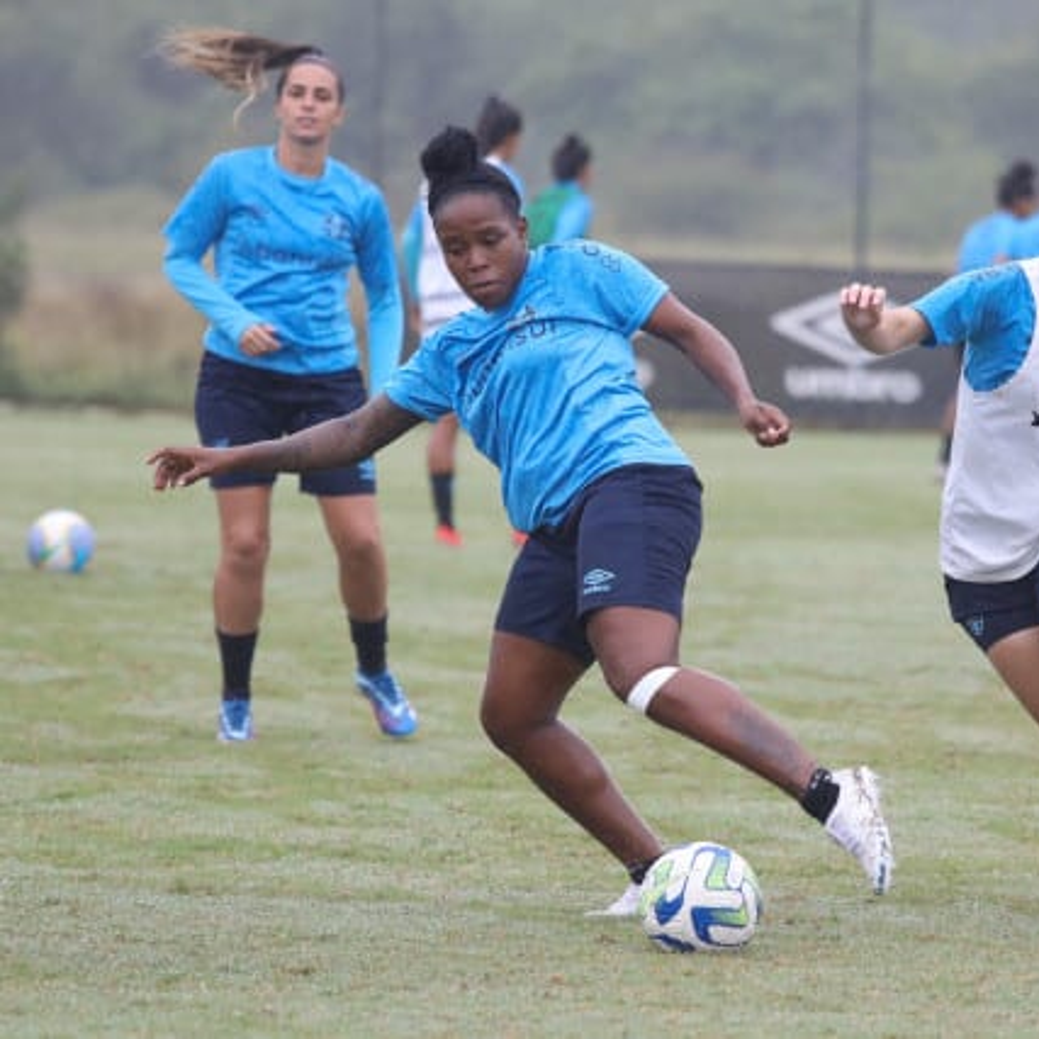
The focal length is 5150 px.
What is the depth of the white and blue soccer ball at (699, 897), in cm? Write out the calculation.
Endpoints: (638, 903), (762, 903)
True size ≈ 25.5 cm
Size in the image = 762 - 638 = 124 px
Distance = focal length × true size / size in the image = 5150 × 25.5 / 124 = 1059.1 cm
